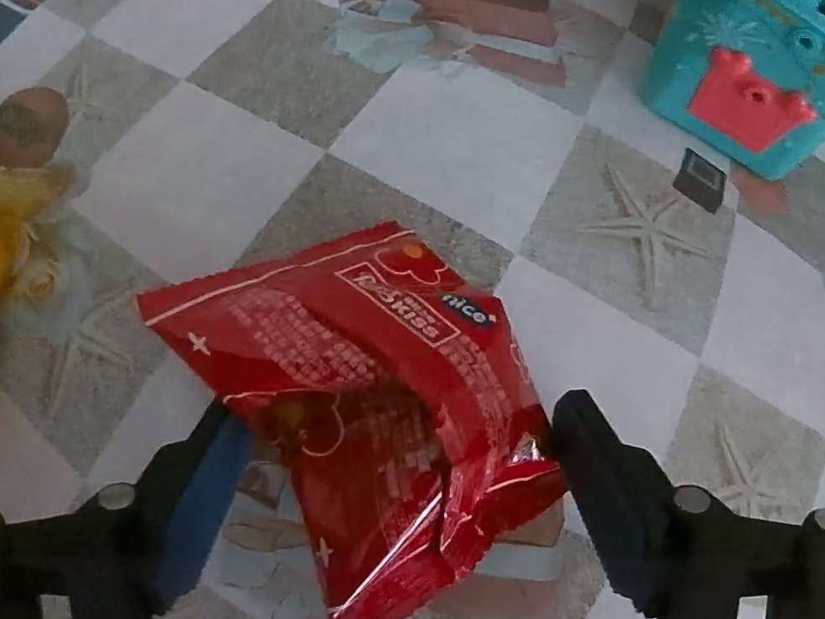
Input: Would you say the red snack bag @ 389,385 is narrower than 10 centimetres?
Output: Yep.
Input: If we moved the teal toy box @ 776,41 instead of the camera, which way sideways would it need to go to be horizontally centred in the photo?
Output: Left.
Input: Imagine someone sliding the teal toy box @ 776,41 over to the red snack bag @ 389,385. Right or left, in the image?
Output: Left.
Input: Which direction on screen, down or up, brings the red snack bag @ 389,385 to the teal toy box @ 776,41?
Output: Up.
